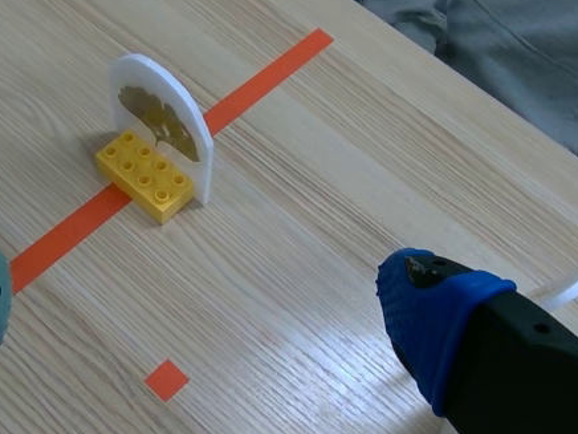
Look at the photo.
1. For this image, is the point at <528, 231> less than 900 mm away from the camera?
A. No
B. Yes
B
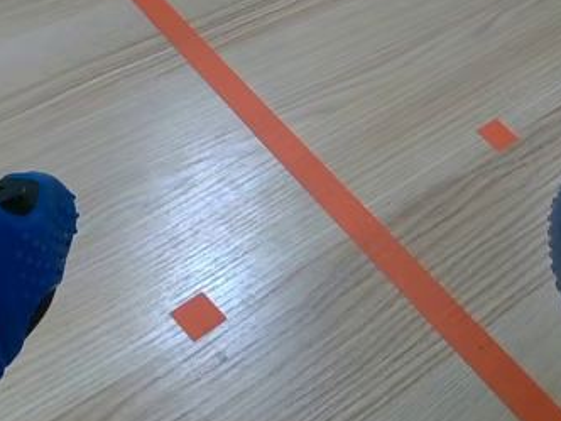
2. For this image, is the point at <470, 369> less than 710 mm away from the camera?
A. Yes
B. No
A
